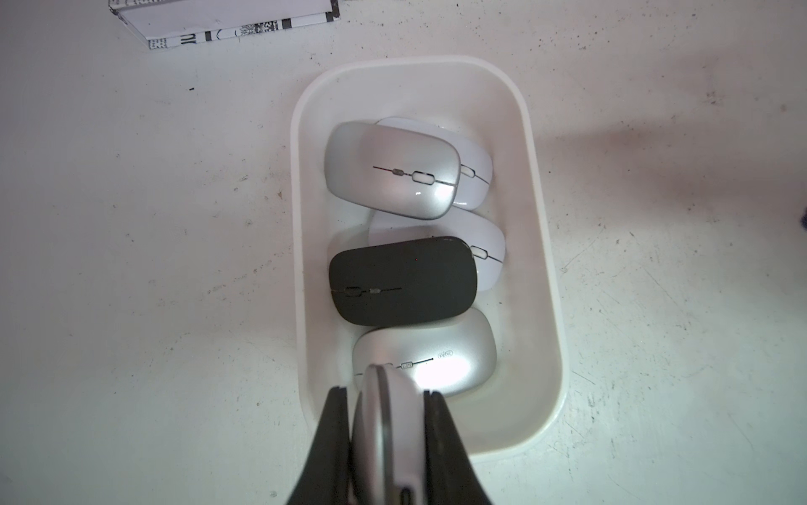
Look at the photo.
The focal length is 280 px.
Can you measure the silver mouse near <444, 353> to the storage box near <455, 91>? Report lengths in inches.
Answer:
7 inches
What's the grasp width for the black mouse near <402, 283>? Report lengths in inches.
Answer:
2 inches
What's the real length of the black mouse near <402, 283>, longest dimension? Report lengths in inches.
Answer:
4 inches
